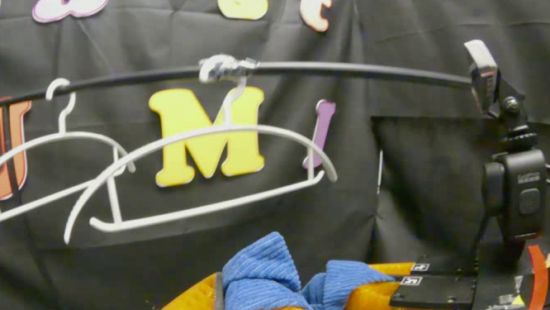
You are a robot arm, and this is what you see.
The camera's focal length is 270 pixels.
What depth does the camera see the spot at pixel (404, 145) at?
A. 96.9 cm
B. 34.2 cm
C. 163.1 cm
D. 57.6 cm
A
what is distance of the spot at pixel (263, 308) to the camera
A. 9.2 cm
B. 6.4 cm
A
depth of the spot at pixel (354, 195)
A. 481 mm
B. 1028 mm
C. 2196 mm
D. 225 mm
B
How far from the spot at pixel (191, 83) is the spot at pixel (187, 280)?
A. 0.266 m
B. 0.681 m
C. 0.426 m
B
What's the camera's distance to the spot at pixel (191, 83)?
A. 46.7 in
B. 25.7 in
B
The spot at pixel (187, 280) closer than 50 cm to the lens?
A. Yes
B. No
B
